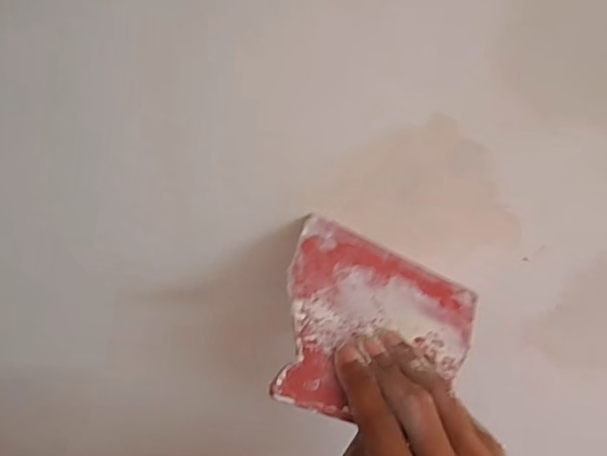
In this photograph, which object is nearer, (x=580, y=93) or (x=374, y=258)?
(x=580, y=93)

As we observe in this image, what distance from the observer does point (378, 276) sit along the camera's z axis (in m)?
0.319

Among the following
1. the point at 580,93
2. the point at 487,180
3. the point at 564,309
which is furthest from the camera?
the point at 564,309

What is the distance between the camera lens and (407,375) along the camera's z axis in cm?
27.6

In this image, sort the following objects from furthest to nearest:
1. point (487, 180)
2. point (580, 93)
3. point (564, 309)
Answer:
point (564, 309), point (487, 180), point (580, 93)

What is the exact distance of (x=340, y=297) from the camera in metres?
0.306

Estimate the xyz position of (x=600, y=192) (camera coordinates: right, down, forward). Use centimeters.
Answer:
(16.1, -1.9, 28.8)

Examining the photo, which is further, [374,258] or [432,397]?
[374,258]

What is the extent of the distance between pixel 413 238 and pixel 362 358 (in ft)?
0.266

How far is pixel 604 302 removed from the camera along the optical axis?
344mm

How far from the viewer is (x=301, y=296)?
29.7cm

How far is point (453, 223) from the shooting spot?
31.2 cm

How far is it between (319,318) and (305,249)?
3.9 cm

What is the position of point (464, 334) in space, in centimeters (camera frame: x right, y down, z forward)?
(9.9, 6.6, 32.7)

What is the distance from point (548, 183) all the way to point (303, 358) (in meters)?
0.161

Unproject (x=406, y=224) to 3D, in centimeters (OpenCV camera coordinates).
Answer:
(6.1, -0.2, 31.6)

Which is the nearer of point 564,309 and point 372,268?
point 372,268

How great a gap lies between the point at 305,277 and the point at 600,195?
16.7 cm

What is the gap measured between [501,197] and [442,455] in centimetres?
13.9

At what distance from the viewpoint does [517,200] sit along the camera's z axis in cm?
29.4

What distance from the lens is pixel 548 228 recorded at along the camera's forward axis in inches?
12.00

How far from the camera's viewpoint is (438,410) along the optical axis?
0.258m

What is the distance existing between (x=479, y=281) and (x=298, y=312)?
4.85 inches
